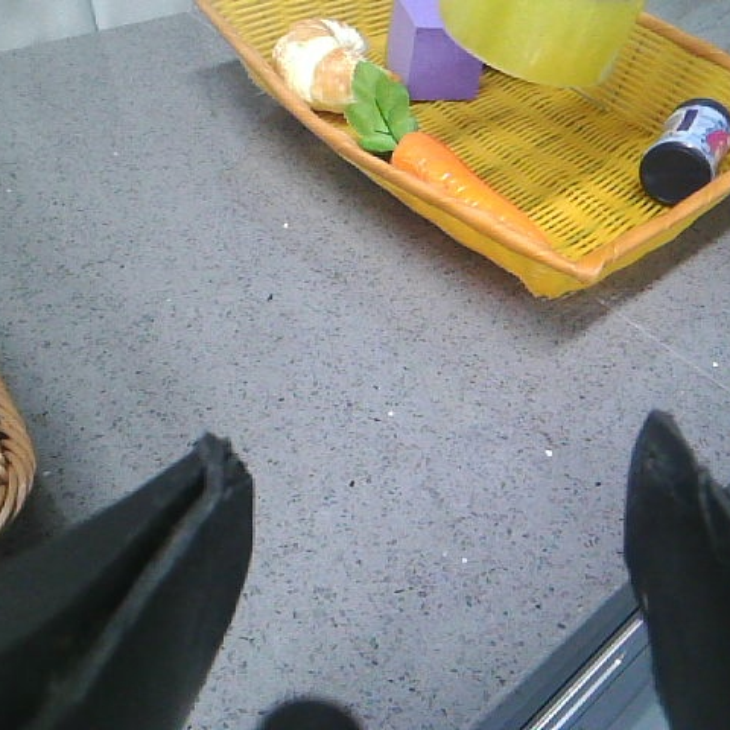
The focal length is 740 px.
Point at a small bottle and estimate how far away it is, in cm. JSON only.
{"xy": [679, 163], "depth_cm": 48.5}
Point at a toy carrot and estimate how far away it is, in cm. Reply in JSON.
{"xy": [382, 117], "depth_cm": 49.9}
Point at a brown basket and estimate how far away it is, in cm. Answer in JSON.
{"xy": [0, 447], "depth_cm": 26.7}
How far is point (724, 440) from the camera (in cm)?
37.8
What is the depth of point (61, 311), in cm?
40.9
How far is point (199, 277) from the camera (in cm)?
43.8
